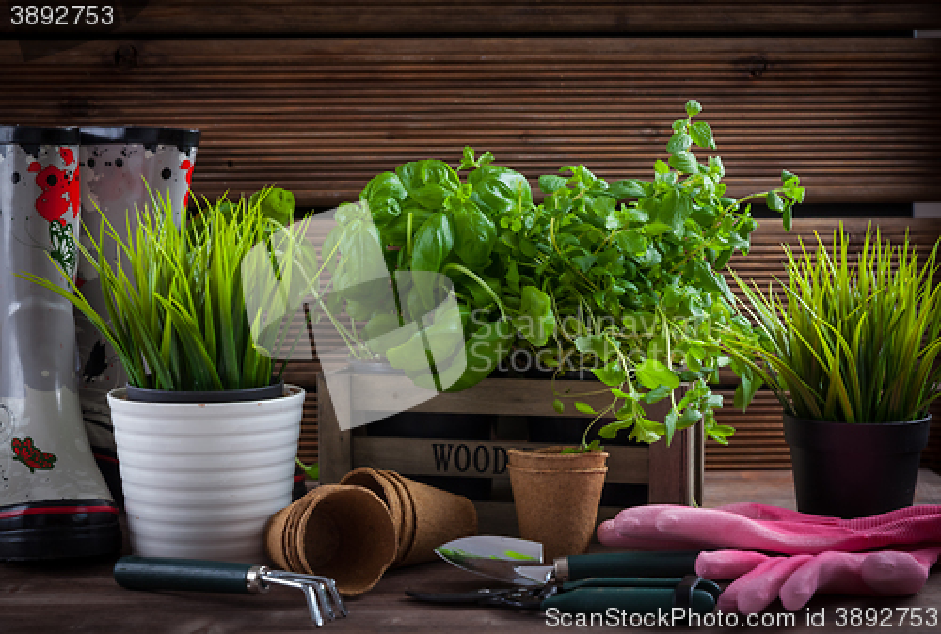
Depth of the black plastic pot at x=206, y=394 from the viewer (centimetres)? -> Estimated at 82.9 cm.
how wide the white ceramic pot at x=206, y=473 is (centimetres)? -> roughly 13.2 cm
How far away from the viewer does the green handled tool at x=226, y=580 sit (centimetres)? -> 76.6 cm, roughly.
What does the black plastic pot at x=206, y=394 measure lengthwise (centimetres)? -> It comes to about 11.6 cm.
